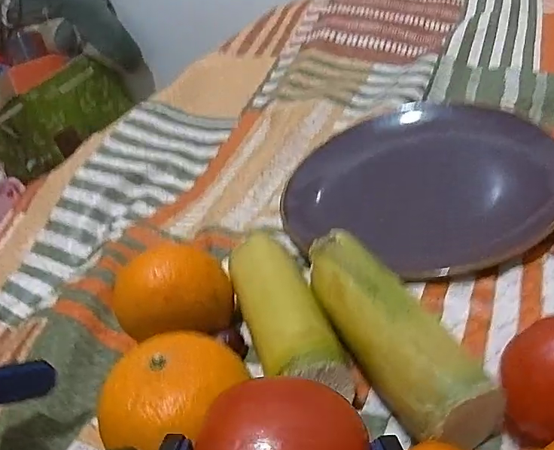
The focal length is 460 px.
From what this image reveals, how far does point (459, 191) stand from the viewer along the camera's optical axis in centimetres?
28.1

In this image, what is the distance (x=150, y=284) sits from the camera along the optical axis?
0.722 ft

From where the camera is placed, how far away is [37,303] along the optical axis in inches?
13.61

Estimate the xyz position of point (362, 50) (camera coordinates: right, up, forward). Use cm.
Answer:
(9.5, 20.3, 50.4)

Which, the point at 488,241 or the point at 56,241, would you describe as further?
the point at 56,241

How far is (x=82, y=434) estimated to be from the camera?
0.194 metres

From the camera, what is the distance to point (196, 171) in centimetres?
44.0

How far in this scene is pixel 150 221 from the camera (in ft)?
1.216

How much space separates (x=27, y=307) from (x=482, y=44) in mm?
532

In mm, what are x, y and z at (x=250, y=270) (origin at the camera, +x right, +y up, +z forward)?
(-13, -23, 232)

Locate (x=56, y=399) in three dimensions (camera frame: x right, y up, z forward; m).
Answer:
(-0.117, -0.086, 0.212)

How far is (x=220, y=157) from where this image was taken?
0.443 metres

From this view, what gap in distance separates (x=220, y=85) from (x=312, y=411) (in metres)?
0.480

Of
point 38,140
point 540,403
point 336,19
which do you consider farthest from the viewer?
point 38,140

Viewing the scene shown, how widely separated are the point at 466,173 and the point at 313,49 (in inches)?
11.28

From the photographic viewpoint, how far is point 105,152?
452mm

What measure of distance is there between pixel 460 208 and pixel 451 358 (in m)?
0.143

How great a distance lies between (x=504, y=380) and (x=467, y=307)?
2.36 inches

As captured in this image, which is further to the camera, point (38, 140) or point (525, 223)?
point (38, 140)

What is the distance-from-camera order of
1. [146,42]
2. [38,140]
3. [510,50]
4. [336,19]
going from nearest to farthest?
[510,50], [336,19], [38,140], [146,42]

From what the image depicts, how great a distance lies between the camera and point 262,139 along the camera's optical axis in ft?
1.425

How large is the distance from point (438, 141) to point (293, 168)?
0.116 m

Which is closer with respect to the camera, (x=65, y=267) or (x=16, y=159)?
(x=65, y=267)
